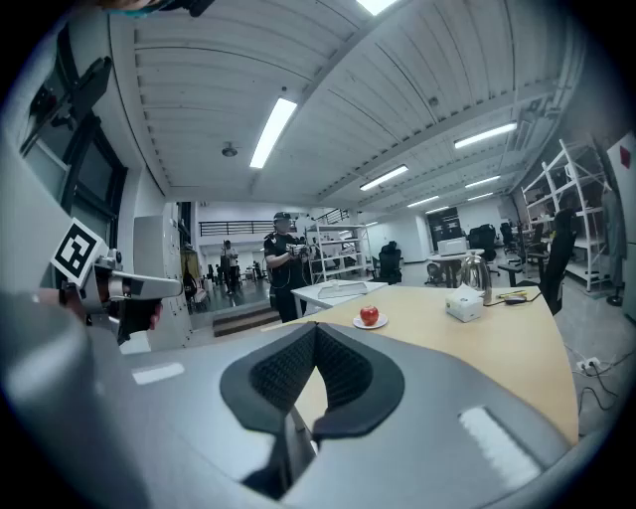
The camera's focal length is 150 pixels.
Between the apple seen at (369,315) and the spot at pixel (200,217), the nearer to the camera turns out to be the apple seen at (369,315).
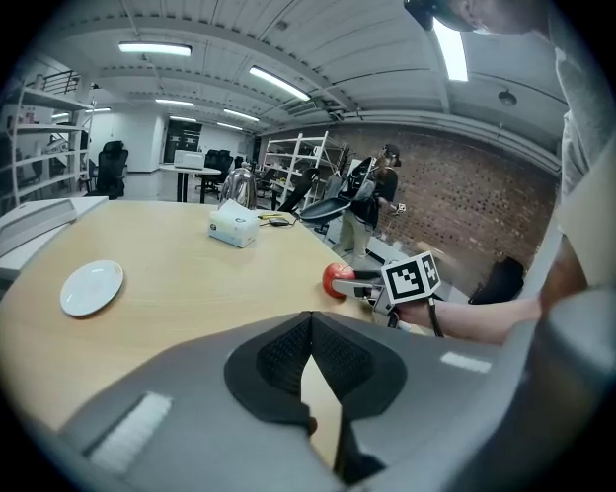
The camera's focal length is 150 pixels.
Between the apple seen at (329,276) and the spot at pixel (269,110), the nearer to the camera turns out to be the apple seen at (329,276).
